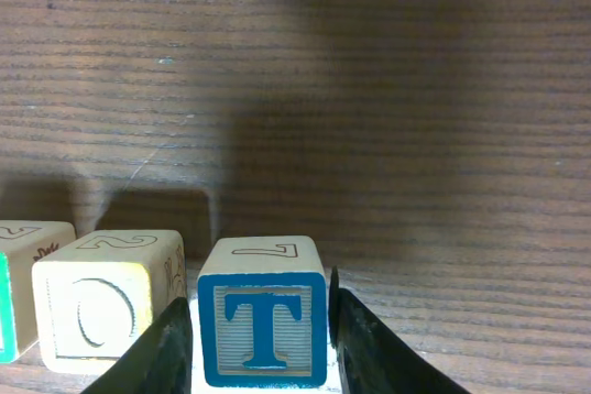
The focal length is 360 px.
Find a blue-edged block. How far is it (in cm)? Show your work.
Location: (261, 276)
Edges: (199, 312), (326, 312)
Span in the image = 326 - 199 = 127 px
True span ≈ 2.8 cm
Depth = focal length · true span / span in the image = 360 · 2.8 / 127 = 7.9 cm
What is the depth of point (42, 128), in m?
0.111
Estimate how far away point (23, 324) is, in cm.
9.1
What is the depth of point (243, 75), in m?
0.104
